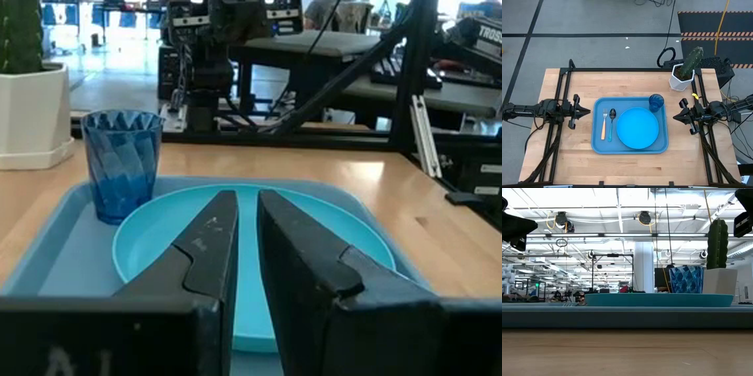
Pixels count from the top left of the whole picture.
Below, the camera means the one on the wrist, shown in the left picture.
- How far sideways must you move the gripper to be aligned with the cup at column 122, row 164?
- Left 10.0 cm
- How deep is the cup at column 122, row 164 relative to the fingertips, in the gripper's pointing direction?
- About 30.4 cm
